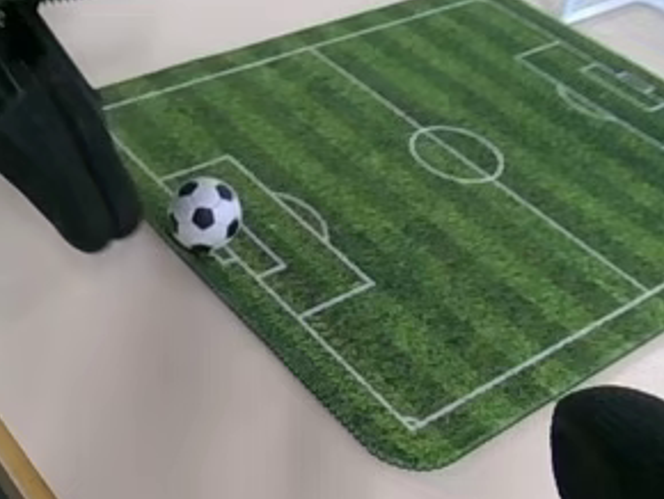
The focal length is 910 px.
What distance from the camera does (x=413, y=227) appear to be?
314mm

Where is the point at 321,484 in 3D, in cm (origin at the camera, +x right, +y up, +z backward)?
(-0.3, -6.0, -22.9)

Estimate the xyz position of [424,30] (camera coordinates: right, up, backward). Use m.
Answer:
(0.039, 0.097, -0.427)

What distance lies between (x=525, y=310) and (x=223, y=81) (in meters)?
0.158

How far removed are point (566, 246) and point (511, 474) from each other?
10.3 centimetres

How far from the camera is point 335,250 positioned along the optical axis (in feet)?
0.981

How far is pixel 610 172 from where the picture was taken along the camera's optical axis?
0.357 meters

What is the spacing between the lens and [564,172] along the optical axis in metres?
0.353

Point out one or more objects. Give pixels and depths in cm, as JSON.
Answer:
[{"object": "soccer ball", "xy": [204, 211], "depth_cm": 28.5}]

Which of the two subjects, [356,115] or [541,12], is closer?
[356,115]

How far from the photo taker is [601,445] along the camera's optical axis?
0.307 ft

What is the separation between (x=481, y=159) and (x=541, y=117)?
43 mm

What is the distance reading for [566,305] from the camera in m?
0.294

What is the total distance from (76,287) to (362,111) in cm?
14.7

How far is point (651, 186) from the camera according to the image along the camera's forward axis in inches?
13.93

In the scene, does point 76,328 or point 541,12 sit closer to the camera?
point 76,328

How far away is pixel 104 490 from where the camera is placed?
0.712 feet

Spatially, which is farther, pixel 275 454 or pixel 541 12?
pixel 541 12
